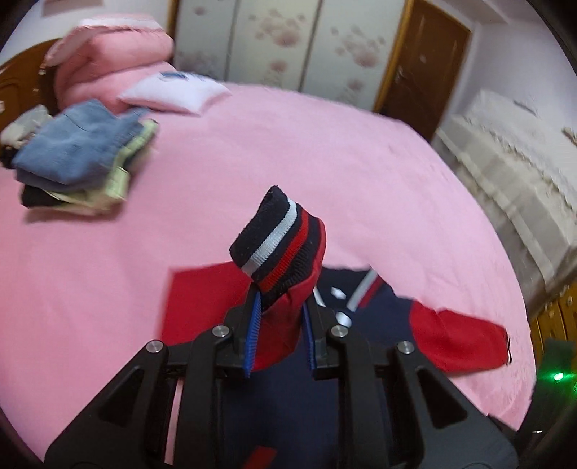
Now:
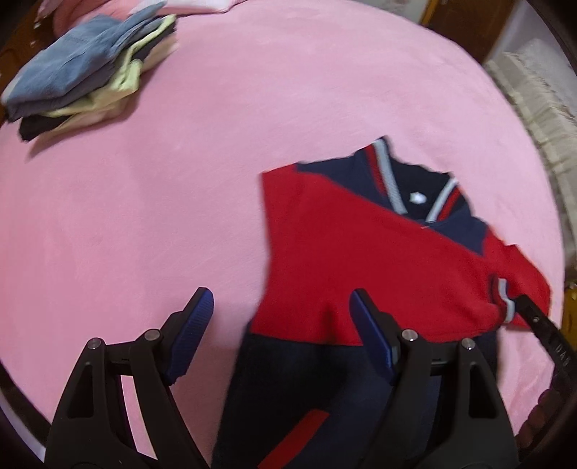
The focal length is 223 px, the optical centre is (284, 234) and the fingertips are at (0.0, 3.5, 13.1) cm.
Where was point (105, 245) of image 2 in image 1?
[99, 322]
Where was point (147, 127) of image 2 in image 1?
[134, 238]
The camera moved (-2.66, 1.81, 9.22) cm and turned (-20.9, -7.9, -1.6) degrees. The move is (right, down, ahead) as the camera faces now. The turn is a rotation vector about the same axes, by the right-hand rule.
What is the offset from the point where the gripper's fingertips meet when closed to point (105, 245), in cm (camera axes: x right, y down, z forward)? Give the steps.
Match in image 1: (99, 322)
Lens distortion: too large to triangulate
Estimated depth ≈ 16.3 cm
Right of the camera ≈ -17.2 cm
Down from the camera ≈ 1.1 cm
Offset = (right, down, depth) − fingertips = (-17.2, 1.1, 16.3) − (0.0, 3.5, 13.1) = (-17.2, -2.4, 3.2) cm
Is that point where the fingertips would close? no
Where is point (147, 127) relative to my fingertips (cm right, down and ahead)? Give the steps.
Match in image 1: (134, 238)
Lens distortion: too large to triangulate
Estimated depth ≈ 21.4 cm
Right of the camera ≈ -16.9 cm
Down from the camera ≈ -13.1 cm
Offset = (right, down, depth) − fingertips = (-16.9, -13.1, 21.4) − (0.0, 3.5, 13.1) = (-16.9, -16.6, 8.3) cm
Is that point where the fingertips would close? no
